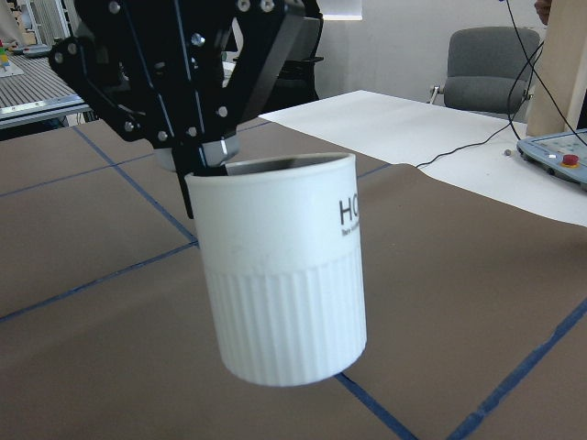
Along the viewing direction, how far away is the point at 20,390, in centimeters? about 39.1 cm
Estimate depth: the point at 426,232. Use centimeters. about 58.3 cm
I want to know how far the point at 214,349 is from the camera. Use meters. about 0.421 m
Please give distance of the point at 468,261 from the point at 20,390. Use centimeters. about 49.5 cm
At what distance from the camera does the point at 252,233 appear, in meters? about 0.186 m
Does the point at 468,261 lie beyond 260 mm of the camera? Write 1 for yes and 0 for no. 1
